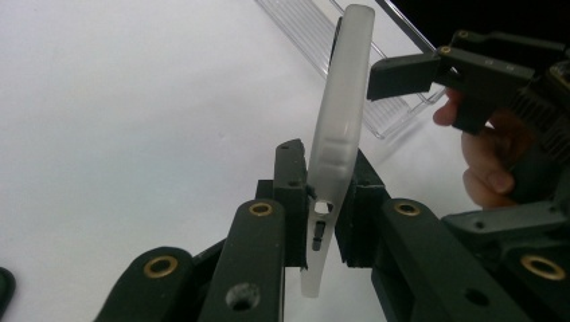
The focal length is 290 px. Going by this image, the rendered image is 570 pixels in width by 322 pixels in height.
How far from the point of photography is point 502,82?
0.16 meters

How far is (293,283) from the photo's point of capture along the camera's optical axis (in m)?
0.23

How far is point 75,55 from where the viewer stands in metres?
0.24

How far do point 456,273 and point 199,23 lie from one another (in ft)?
1.07

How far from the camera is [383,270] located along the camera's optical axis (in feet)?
0.24

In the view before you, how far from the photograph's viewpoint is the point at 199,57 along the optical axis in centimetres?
28.7

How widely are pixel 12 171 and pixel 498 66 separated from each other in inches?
11.70

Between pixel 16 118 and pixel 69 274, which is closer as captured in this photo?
pixel 69 274

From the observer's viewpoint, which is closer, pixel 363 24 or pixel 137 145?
pixel 363 24

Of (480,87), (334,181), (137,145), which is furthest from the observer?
(137,145)

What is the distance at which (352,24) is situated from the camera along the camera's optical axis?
10.0cm

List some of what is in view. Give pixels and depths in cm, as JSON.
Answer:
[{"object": "tray", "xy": [323, 34], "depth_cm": 38.5}, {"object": "phone case", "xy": [343, 114], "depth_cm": 8.1}]

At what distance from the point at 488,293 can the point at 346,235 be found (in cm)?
4.0

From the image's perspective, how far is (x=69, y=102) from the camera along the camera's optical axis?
21.7 cm

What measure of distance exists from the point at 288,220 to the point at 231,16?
0.32 m

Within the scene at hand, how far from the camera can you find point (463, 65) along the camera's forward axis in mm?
166

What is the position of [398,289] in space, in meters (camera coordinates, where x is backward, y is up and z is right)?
(-0.068, -0.030, 0.027)

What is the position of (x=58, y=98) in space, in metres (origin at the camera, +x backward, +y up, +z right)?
(-0.215, 0.047, -0.169)
